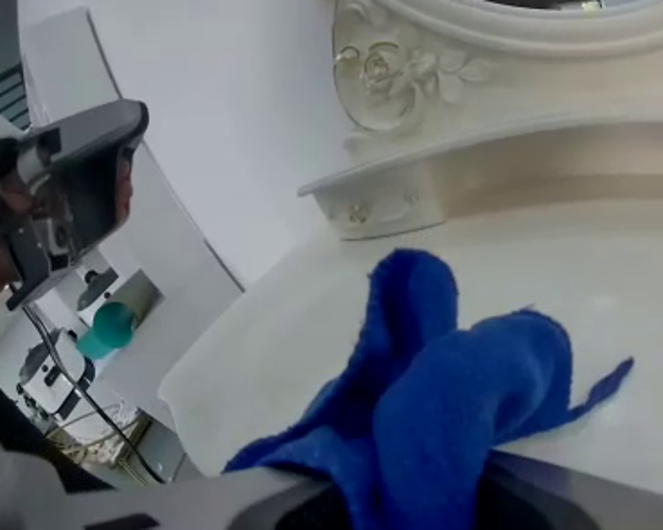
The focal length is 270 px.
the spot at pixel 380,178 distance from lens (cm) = 29.5
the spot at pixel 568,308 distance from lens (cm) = 11.7
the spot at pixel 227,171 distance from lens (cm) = 74.6
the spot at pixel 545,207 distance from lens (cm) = 21.5
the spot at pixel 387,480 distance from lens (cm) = 6.2
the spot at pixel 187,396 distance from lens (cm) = 27.7
